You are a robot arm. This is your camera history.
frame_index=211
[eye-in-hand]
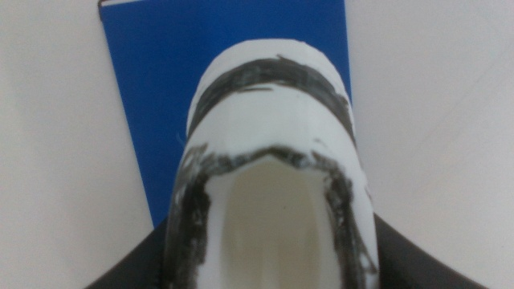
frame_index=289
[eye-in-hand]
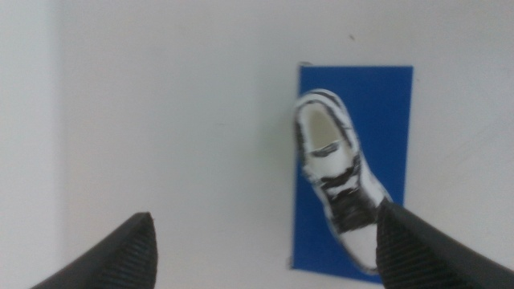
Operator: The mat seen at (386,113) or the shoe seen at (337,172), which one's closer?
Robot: That's the shoe.
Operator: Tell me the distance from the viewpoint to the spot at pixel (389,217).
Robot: I'd estimate 0.110 metres.
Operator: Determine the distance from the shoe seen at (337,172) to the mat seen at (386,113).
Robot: It's about 0.086 metres.
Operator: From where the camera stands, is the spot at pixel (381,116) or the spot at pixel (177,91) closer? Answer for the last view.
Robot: The spot at pixel (381,116), it seems.
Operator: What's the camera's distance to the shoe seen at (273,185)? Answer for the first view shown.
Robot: About 0.087 metres from the camera.
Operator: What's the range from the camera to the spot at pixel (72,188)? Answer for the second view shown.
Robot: Roughly 0.469 metres from the viewpoint.
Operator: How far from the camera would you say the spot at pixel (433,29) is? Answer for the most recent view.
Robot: 0.322 metres.
